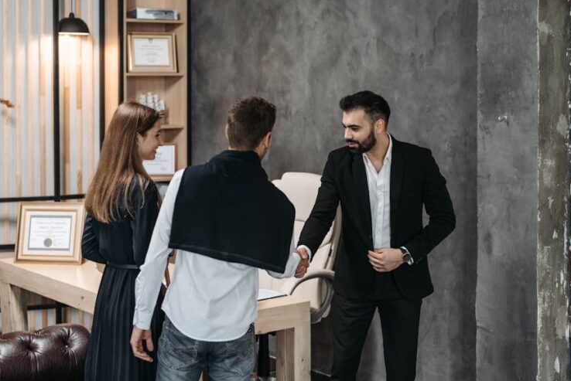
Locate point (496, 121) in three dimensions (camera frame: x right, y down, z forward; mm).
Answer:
(935, -305, 3984)

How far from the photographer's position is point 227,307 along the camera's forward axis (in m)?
2.85

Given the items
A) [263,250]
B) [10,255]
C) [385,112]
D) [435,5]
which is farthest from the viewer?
[10,255]

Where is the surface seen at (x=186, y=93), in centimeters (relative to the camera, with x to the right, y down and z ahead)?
(-72, -70, 655)

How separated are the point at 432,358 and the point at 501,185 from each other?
1189mm

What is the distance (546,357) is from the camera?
153 inches

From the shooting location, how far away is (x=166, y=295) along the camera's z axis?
2918 millimetres

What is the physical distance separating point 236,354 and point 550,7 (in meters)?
2.03

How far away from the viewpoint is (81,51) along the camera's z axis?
6.31 metres

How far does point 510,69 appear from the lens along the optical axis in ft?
12.8

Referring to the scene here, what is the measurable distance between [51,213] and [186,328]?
8.06ft

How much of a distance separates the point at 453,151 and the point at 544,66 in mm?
840

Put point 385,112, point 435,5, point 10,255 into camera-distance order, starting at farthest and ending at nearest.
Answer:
point 10,255, point 435,5, point 385,112

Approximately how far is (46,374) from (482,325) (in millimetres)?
2053

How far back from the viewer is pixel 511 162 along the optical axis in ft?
12.8

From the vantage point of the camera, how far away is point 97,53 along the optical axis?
20.9ft

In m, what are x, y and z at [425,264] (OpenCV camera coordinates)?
(0.58, 0.31, 3.74)

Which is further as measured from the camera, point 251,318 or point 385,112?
point 385,112

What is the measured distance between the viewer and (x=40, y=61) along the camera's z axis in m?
6.16

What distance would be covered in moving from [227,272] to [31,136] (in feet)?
12.2

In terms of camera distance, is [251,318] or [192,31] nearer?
[251,318]

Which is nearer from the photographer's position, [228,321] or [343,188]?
[228,321]

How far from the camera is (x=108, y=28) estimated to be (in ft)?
20.8
